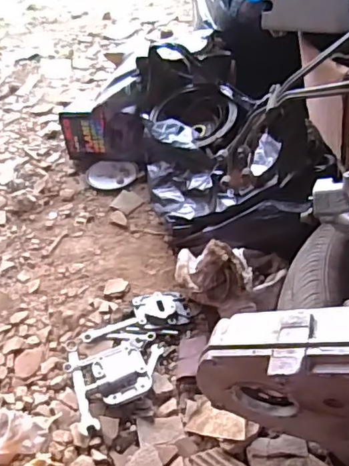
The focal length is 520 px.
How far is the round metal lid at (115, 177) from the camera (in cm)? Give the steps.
Edges: (85, 175), (139, 175)
Actual size ≈ 14.6 cm
Size in pixels = 139 − 85 = 54 px
Depth = focal length × actual size ÷ size in pixels = 520 × 14.6 ÷ 54 = 140.6 cm
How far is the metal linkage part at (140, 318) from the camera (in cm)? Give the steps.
Edges: (80, 335), (190, 322)
Actual size ≈ 22.3 cm
Size in pixels = √((190 − 80)² + (335 − 322)²) = 111 px
Depth = focal length × actual size ÷ size in pixels = 520 × 22.3 ÷ 111 = 104.5 cm
